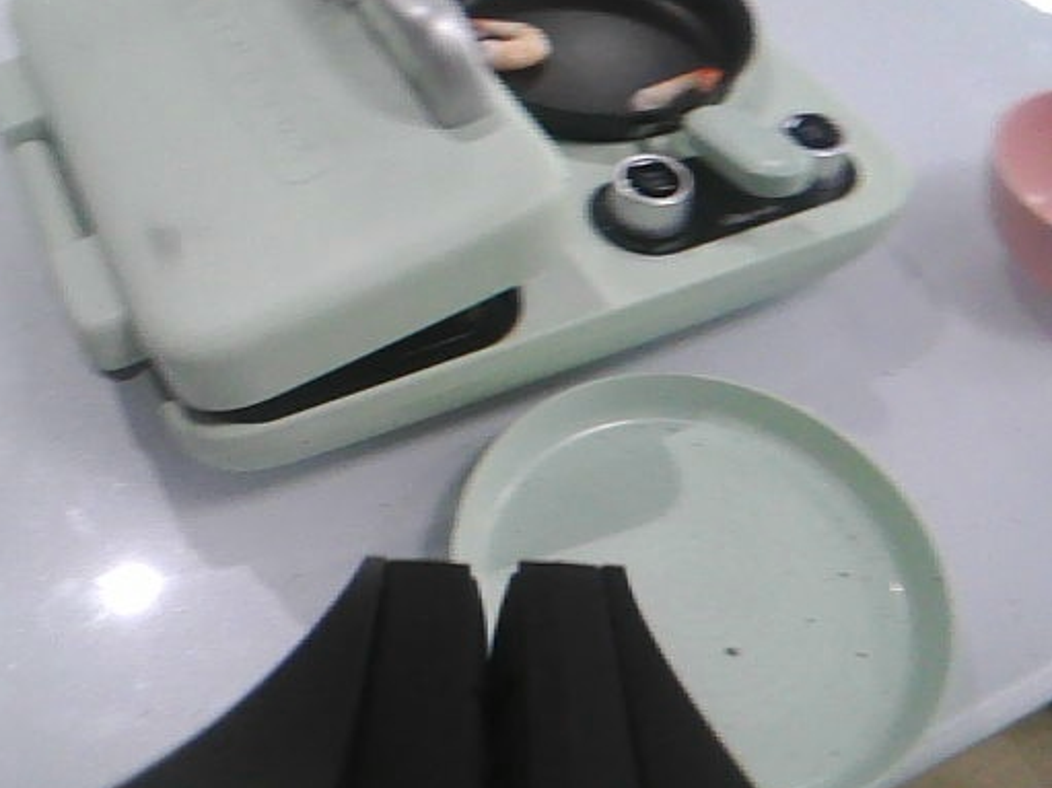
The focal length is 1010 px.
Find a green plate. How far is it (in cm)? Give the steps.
Pixel: (785, 568)
Edges: (519, 421), (933, 710)
Apparent size = √((933 - 519)² + (710 - 421)²) = 505 px
Actual size ≈ 18.5 cm
Depth = focal length · actual size / apparent size = 1010 · 18.5 / 505 = 37.0 cm
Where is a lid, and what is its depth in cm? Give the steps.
Pixel: (303, 173)
Edges: (85, 219), (475, 46)
Apparent size = √((475 - 85)² + (219 - 46)²) = 427 px
Actual size ≈ 15.8 cm
Depth = focal length · actual size / apparent size = 1010 · 15.8 / 427 = 37.4 cm
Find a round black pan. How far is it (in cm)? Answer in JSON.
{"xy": [633, 23], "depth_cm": 54.0}
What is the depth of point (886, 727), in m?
0.358
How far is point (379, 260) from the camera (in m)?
0.346
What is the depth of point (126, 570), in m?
0.393
